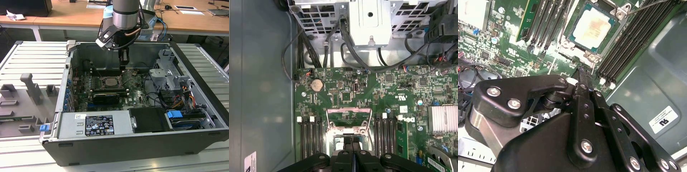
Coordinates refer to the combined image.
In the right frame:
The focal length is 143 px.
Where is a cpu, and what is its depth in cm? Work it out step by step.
Pixel: (593, 26)
Edges: (582, 45), (601, 12)
Size in the image = √((601 - 582)² + (45 - 12)²) = 38 px
True size ≈ 5.0 cm
Distance from the camera = focal length · true size / size in the image = 143 · 5.0 / 38 = 18.8 cm
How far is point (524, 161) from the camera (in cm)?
5.0
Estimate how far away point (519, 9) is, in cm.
19.1
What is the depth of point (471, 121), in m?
0.07
